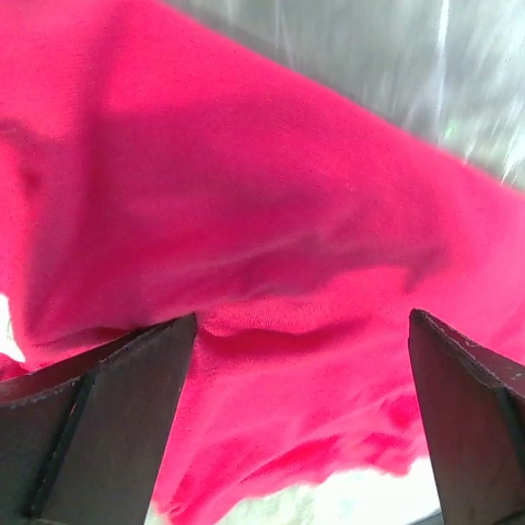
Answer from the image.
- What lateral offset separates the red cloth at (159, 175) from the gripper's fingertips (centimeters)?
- left 3.6 cm
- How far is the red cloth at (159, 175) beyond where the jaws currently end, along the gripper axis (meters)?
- 0.010 m
